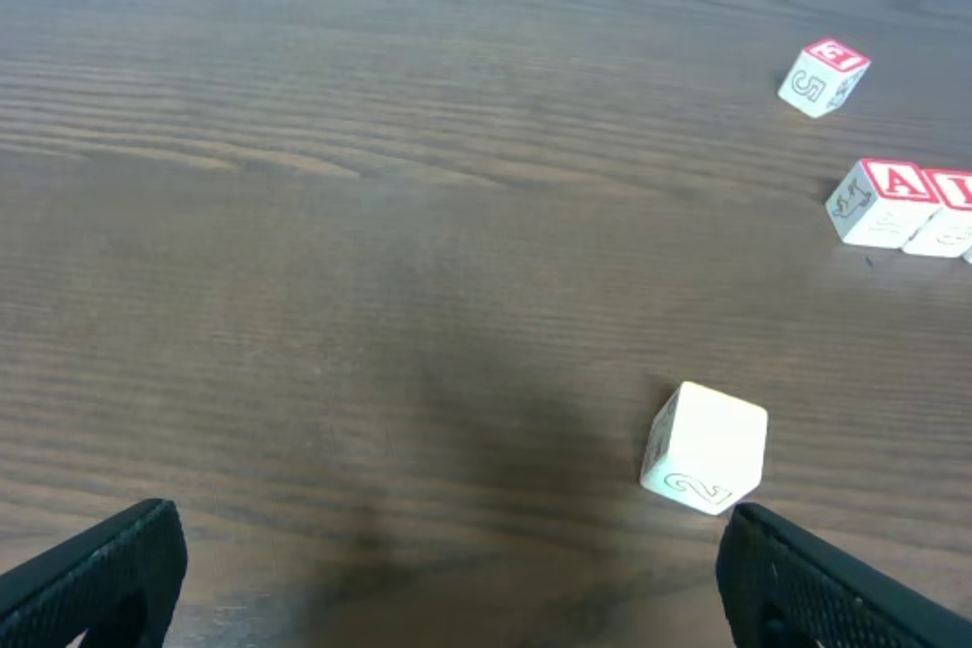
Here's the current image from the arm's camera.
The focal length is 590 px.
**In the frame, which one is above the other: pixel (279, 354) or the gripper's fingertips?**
Pixel (279, 354).

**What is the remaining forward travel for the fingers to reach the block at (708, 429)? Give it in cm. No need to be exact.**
8 cm.

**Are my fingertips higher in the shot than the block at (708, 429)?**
No.

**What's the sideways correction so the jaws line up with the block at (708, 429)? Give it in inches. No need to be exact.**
Right: 3 in.

